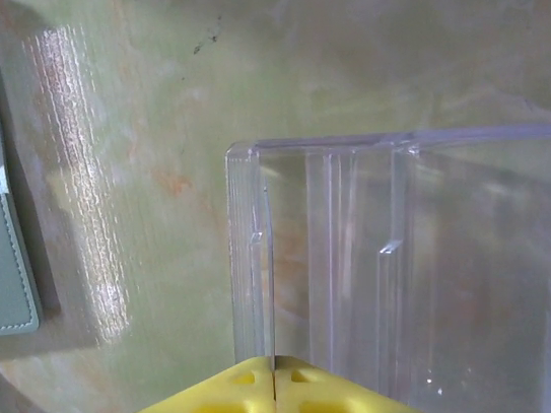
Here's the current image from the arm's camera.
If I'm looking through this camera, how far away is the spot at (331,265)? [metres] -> Around 0.147 m.
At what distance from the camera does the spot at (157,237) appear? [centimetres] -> Around 15.5 cm.
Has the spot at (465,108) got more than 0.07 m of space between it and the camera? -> Yes.
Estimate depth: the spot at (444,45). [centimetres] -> Around 13.4 cm.
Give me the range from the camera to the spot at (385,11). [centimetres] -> Around 13.5 cm.
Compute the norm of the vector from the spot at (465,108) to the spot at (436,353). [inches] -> Around 3.5 in.
